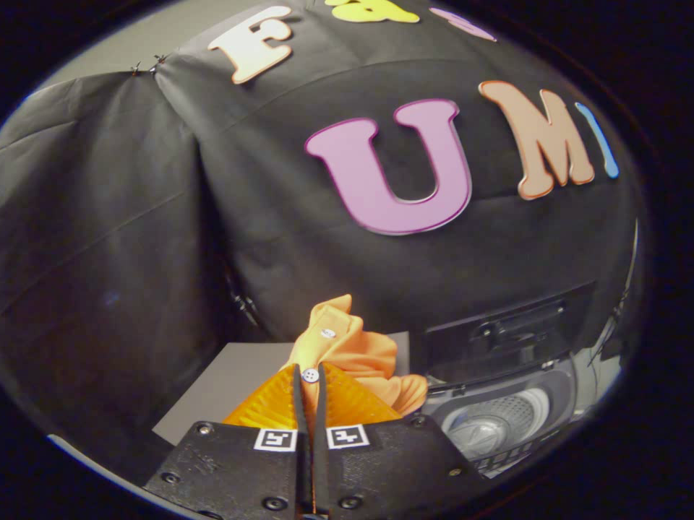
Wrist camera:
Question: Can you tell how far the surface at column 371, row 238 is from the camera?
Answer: 49.5 cm

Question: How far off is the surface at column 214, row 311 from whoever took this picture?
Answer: 57.2 cm

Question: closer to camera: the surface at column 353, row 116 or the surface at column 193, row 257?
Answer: the surface at column 353, row 116

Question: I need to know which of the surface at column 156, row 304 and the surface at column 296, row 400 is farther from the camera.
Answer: the surface at column 156, row 304

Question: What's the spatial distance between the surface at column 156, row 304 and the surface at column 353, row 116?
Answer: 62.8 cm

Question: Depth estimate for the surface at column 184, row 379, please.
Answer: 43.7 cm

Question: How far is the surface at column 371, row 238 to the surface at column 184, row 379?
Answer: 62.7 cm

